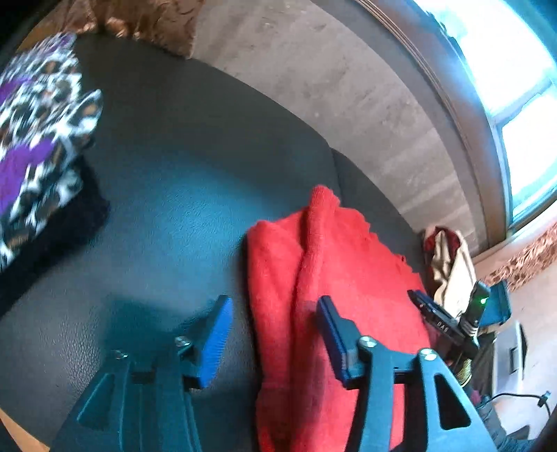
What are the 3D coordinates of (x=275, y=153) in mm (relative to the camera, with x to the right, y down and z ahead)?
(0, -112, 263)

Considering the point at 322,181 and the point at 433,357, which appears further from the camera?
the point at 322,181

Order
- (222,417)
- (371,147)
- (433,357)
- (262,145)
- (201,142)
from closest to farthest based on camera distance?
(433,357)
(222,417)
(201,142)
(262,145)
(371,147)

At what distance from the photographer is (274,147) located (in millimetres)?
269

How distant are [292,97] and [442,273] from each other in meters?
0.625

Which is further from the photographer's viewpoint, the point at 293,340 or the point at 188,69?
the point at 188,69

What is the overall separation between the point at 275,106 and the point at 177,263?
34.7 cm

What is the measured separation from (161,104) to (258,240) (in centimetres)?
19.4

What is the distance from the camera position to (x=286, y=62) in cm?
35.2

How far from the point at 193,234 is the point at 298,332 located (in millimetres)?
99

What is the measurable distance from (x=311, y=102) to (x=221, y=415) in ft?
1.784

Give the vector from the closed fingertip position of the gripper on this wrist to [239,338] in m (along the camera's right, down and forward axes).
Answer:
(-0.024, 0.033, 0.005)

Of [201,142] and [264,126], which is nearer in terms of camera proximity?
[201,142]

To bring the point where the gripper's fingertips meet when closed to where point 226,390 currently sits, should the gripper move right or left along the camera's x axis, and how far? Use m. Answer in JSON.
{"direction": "left", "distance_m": 0.031}

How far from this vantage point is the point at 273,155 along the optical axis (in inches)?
10.16

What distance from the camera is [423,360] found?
0.063 m

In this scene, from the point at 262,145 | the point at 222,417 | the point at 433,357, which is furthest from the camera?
the point at 262,145

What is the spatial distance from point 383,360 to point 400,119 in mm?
552

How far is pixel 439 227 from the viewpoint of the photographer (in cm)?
58.5

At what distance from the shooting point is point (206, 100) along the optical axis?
0.231 meters

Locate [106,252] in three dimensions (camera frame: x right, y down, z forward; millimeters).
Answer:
(-105, 8, 103)

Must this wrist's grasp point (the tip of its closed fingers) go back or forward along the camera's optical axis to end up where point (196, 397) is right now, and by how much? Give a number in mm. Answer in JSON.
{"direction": "back", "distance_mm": 32}

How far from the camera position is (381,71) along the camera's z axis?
32.2cm

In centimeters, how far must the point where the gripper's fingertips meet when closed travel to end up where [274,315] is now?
1.6

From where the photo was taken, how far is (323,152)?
366 mm

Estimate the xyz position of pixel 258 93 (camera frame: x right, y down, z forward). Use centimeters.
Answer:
(-3.2, -27.3, 33.3)

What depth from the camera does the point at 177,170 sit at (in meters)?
0.162
